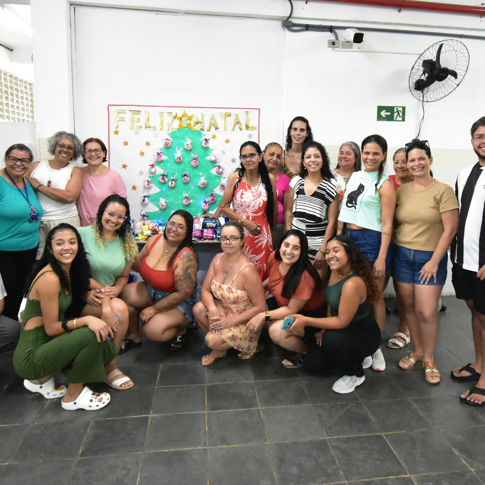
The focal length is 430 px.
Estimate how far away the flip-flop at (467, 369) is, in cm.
295.1
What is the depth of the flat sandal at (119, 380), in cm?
279.7
